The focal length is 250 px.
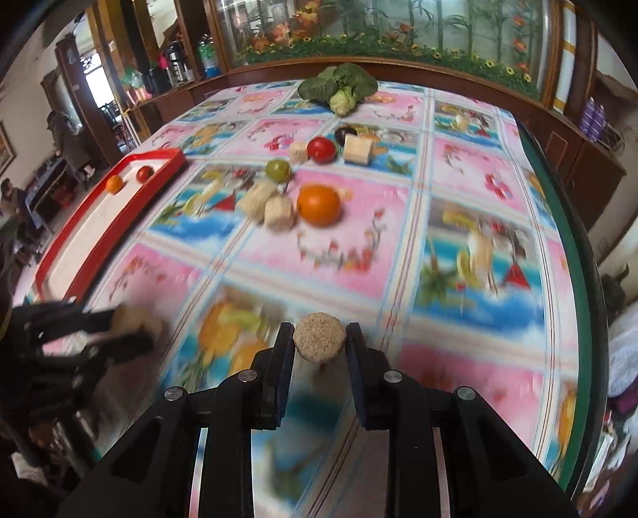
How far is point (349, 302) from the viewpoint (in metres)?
0.17

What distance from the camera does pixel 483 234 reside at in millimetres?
184

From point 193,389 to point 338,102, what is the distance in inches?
15.88

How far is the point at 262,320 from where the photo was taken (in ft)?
0.54

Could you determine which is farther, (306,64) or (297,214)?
(306,64)

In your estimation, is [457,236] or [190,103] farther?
[190,103]

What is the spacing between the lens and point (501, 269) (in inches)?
6.42

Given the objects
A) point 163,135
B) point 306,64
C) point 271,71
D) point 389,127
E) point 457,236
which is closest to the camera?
point 457,236

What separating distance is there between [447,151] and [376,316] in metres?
0.25

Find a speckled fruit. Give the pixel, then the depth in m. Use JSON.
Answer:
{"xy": [319, 337], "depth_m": 0.103}

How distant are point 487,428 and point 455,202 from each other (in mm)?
217

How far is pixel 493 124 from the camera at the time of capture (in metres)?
0.30

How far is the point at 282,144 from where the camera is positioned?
30.1cm

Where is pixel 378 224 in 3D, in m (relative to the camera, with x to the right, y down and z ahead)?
(0.052, -0.035, 0.202)

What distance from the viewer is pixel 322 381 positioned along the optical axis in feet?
0.45

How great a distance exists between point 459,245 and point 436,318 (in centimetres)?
7.2

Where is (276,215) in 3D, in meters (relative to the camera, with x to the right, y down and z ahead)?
(-0.032, -0.040, 0.191)

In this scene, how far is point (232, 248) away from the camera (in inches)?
8.07
